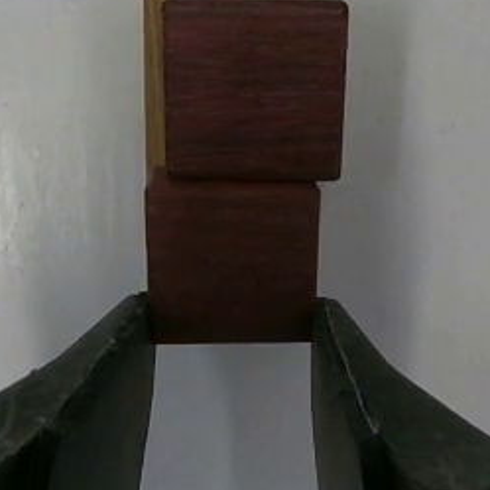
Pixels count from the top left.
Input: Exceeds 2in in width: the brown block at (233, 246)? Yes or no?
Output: No.
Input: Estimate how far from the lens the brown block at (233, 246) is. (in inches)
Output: Estimated at 5.3in.
